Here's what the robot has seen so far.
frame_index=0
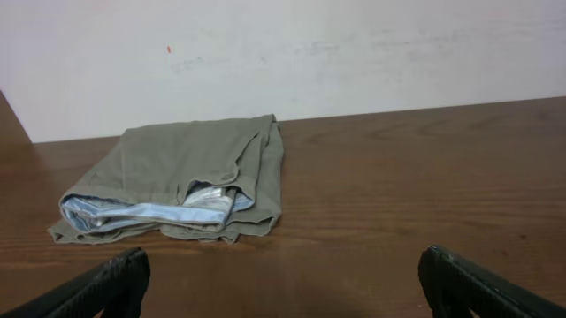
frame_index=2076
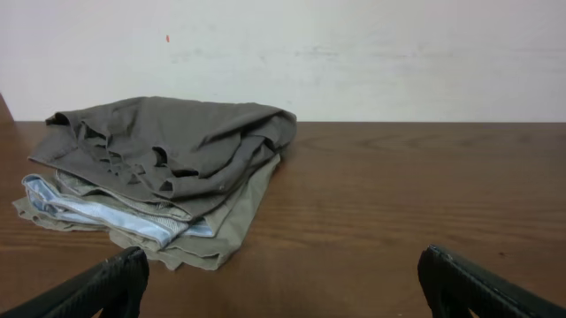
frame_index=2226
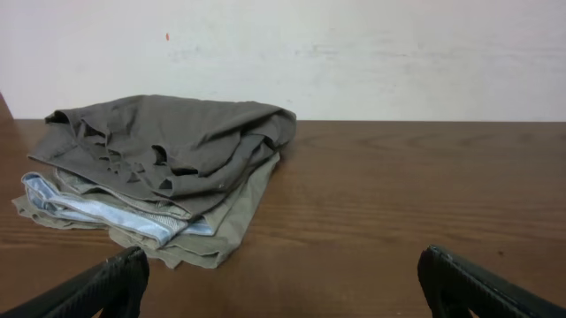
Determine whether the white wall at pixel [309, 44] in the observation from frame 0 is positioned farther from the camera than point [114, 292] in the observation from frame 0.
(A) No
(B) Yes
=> B
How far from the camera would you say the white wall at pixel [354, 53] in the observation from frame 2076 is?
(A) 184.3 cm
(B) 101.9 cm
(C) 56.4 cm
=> C
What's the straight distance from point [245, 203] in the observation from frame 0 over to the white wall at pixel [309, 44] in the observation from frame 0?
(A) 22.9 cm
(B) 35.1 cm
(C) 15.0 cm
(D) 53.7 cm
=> B
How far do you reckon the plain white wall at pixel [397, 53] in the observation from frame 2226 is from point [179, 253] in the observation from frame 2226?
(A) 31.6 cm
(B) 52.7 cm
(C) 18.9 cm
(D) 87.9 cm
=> B
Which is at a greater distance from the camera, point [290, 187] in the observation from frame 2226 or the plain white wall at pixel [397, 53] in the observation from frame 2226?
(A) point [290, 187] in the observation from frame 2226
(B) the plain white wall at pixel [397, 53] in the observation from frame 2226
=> B
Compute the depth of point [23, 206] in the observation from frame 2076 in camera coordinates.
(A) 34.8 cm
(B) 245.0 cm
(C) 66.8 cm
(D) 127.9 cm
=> A
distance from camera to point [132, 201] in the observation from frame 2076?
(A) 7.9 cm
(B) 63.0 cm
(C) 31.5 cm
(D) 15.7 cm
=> C
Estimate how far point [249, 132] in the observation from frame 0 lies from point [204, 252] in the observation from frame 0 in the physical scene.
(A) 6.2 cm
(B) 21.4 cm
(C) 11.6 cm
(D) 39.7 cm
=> B
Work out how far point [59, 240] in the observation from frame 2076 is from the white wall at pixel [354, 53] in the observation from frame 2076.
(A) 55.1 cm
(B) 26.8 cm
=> A
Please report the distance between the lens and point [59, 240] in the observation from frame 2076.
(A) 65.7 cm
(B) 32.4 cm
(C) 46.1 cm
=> B
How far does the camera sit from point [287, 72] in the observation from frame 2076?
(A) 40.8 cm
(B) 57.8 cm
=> B
